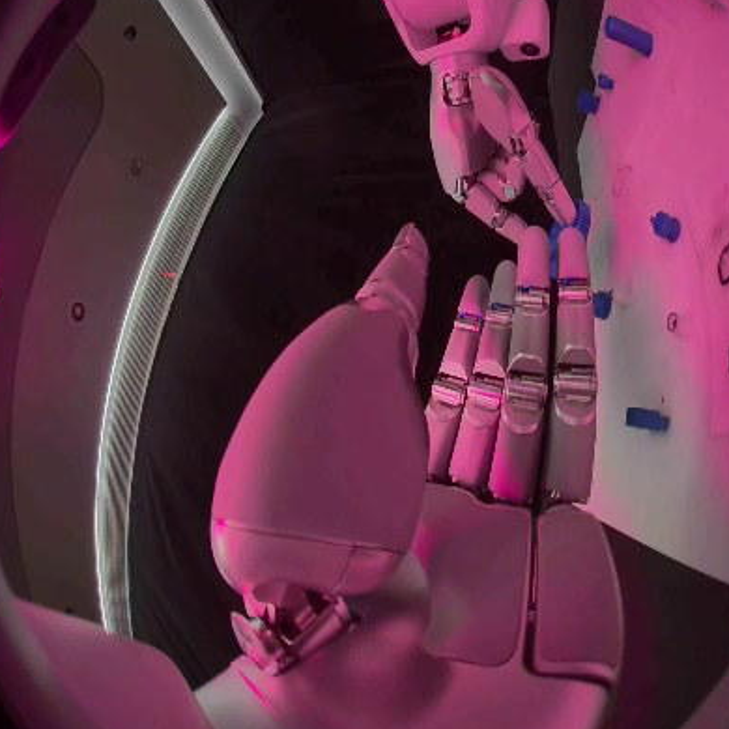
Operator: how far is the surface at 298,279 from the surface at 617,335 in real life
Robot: 74.6 centimetres
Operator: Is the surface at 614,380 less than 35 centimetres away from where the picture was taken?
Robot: yes
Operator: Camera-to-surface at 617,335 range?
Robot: 14.8 centimetres
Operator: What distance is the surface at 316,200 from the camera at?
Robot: 75.3 centimetres
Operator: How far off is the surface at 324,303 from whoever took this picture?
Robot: 69.6 centimetres
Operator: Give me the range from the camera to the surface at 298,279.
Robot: 73.7 centimetres
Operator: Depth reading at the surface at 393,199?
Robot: 65.4 centimetres
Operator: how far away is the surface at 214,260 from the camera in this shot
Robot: 91.8 centimetres
